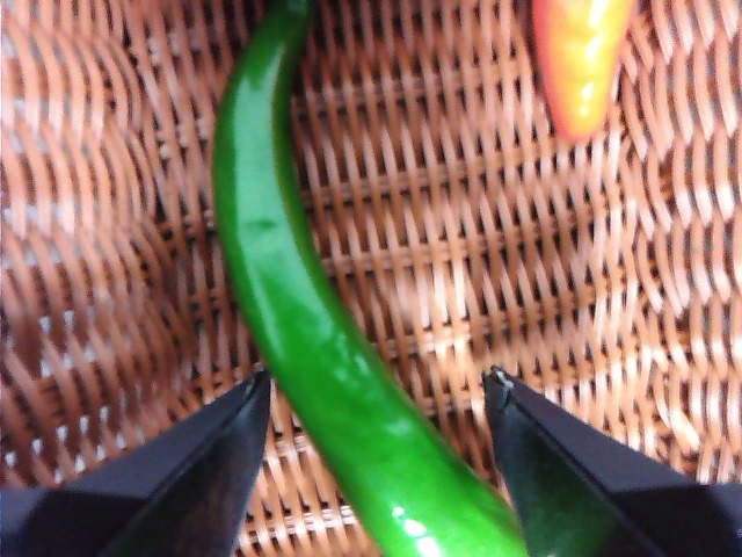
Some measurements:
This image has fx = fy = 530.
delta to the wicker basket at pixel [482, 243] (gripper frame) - 3 centimeters to the right; 3 centimeters up; 4 centimeters forward
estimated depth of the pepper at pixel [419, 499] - 12 centimeters
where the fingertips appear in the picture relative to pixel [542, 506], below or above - Above
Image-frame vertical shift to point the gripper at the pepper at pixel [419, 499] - Down
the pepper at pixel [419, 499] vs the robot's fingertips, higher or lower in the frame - Lower
